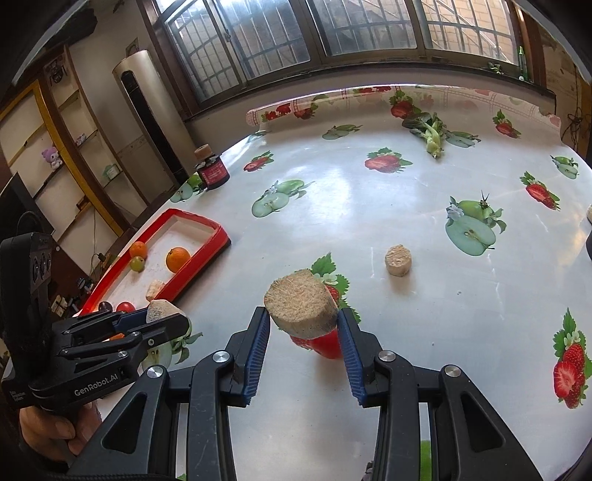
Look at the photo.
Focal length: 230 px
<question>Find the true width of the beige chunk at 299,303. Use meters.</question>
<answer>0.032 meters</answer>
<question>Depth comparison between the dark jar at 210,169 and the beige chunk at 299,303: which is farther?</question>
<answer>the dark jar</answer>
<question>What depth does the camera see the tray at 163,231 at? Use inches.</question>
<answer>Estimated at 15.0 inches.</answer>
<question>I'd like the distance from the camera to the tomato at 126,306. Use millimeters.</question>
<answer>230 millimeters or so.</answer>
